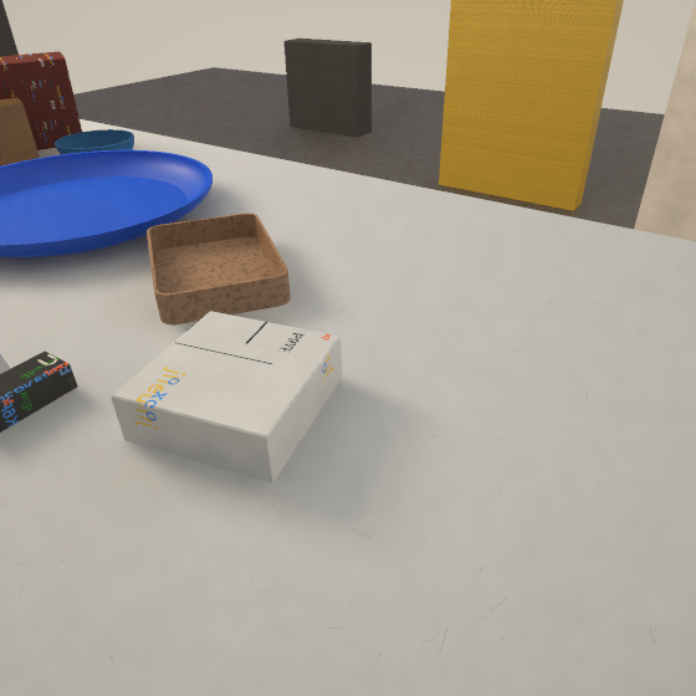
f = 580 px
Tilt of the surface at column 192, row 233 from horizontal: 90 deg
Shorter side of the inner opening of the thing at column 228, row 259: 85 mm
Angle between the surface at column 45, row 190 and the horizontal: 1 deg
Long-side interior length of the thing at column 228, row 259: 122 mm
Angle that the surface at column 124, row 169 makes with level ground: 29 deg
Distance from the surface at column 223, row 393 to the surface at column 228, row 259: 212 mm
